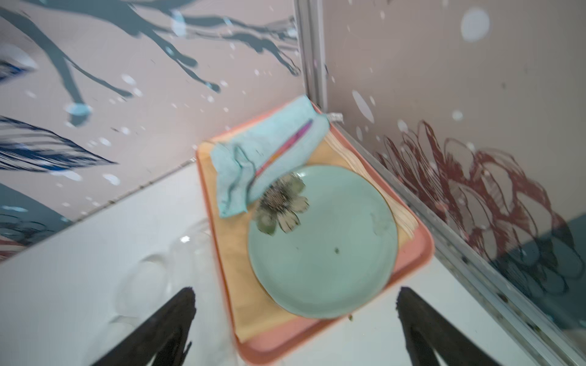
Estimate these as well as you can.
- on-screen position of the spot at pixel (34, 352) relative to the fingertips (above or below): Below
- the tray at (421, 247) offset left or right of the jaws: Right 16 cm
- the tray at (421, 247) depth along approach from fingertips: 14 cm
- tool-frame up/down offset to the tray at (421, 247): Down 10 cm
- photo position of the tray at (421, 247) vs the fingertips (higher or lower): Higher
